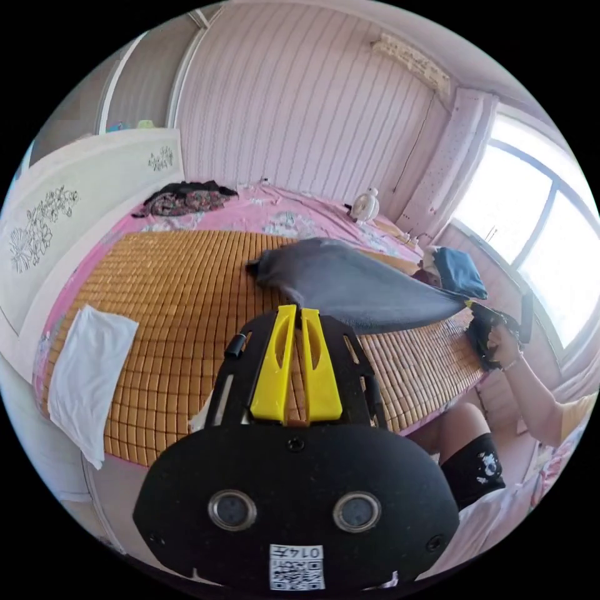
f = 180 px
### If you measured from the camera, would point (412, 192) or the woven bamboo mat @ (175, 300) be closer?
the woven bamboo mat @ (175, 300)

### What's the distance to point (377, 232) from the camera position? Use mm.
1382 millimeters

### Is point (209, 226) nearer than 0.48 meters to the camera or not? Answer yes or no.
no

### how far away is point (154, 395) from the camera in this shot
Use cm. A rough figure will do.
28 centimeters

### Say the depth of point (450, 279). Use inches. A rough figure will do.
27 inches

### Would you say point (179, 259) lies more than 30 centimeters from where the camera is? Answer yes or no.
yes

